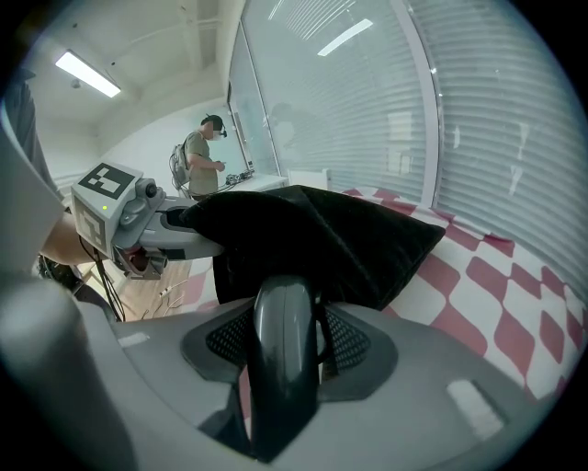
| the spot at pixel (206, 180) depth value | 1.17 m |
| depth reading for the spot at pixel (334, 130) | 0.48 m |
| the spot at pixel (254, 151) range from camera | 1.64 m |
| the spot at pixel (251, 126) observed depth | 1.33 m |
